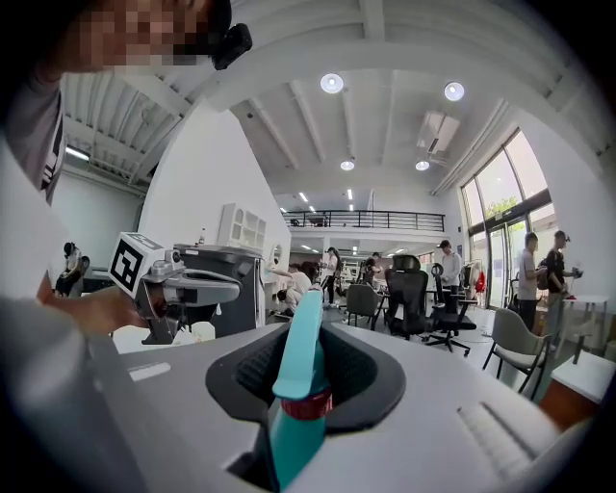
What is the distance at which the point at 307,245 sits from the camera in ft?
24.244

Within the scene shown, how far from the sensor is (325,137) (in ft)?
16.760

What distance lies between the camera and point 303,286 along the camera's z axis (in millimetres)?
2746

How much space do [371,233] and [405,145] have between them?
392.2 centimetres

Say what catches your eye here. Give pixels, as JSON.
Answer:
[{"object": "teal spray bottle", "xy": [300, 385]}]

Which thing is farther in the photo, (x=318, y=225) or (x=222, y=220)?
(x=318, y=225)

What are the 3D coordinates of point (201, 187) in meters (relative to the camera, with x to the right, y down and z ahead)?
(-1.526, -0.884, 1.744)

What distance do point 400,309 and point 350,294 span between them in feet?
2.261

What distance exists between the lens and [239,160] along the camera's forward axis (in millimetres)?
2471

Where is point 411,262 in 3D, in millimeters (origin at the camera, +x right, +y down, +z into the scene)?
(1054, 141, 1294)

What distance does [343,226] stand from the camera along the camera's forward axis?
616.4 centimetres

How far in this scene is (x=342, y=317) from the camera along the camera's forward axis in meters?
2.837

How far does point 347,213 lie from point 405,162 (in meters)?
3.626

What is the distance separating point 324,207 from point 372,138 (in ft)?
16.140

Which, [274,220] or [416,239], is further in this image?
[416,239]

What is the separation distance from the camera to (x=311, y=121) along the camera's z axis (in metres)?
4.299

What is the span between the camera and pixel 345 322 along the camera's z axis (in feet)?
8.304

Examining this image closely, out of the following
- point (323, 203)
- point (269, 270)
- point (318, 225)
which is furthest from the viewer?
point (323, 203)
